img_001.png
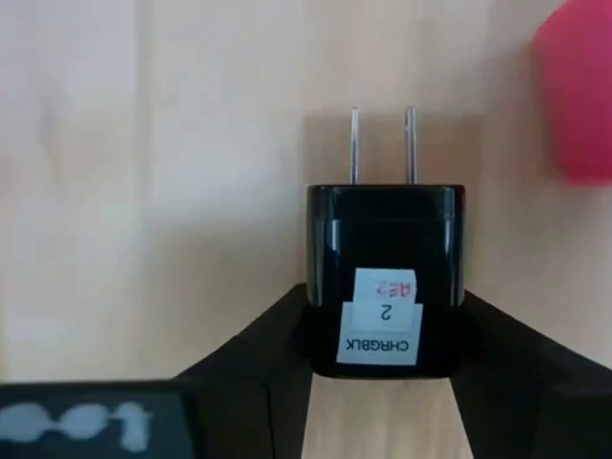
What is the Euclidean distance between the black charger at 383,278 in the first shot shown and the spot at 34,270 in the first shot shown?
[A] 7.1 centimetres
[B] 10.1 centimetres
[B]
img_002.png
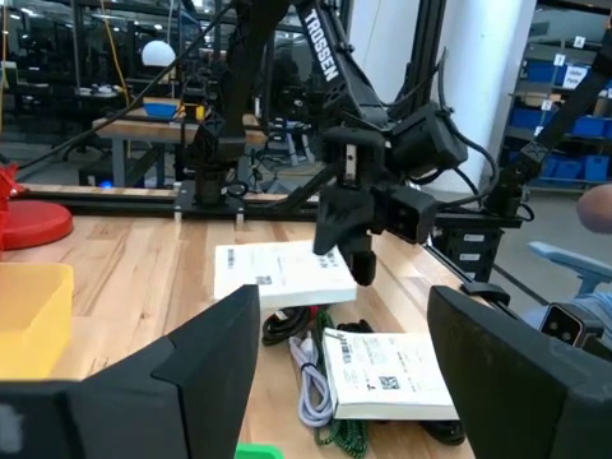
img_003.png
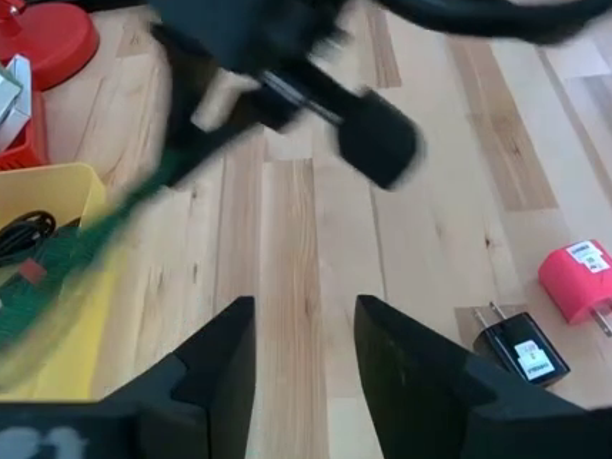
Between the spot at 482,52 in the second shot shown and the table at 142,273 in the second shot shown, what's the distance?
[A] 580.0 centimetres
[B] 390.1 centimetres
[B]
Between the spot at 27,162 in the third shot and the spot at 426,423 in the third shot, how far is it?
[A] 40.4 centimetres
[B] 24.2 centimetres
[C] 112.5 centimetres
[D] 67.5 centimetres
[A]
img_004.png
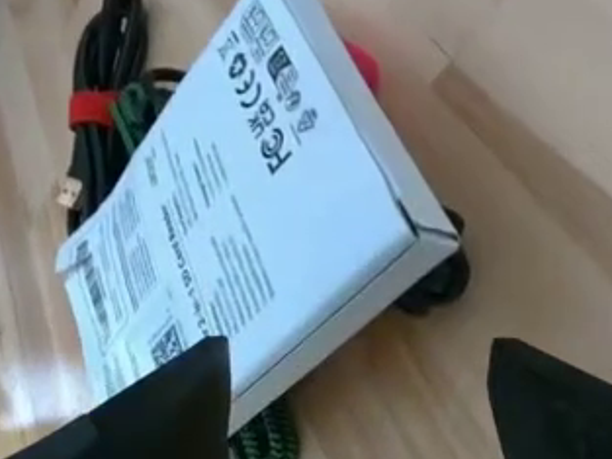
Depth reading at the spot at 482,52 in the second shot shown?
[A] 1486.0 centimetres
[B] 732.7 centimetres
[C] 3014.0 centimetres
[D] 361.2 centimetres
[D]
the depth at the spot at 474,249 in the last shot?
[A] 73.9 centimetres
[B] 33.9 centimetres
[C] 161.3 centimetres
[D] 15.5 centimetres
[D]
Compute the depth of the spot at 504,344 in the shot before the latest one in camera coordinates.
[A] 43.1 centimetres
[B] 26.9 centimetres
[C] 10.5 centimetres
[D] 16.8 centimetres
[B]
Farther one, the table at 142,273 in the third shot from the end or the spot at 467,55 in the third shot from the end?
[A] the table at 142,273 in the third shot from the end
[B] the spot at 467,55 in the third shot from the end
[B]
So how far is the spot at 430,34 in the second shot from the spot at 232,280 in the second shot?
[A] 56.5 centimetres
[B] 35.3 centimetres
[A]
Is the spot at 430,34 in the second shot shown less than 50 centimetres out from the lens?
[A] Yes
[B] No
[B]
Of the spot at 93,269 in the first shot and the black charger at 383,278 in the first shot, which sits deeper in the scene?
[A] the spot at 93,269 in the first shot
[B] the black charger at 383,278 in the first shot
[A]
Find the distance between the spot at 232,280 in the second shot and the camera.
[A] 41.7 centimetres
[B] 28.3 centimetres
[A]
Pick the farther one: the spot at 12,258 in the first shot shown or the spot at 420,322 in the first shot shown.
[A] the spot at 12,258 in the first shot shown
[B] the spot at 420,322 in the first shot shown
[A]
